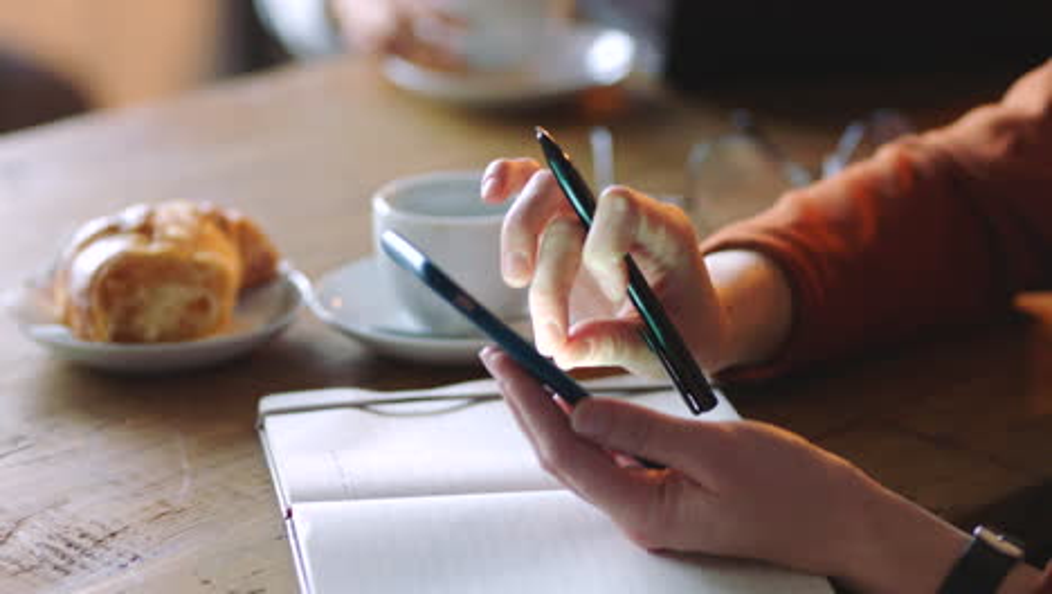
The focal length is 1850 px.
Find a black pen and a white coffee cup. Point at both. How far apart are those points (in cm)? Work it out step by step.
Black pen: pixel (637, 291), depth ~ 73.1 cm
White coffee cup: pixel (448, 246), depth ~ 84.1 cm
Offset across the image ~ 8.2 cm
Depth offset = 84.1 - 73.1 = 11.0 cm
Distance = sqrt(offset across the image**2 + depth offset**2) = sqrt(8.2**2 + 11.0**2) = 13.7 cm
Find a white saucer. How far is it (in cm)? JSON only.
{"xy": [531, 79], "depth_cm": 131.7}
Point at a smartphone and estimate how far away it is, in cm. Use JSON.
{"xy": [482, 318], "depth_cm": 67.3}
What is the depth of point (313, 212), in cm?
106.1
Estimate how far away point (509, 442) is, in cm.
76.9
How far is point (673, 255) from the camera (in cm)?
76.5
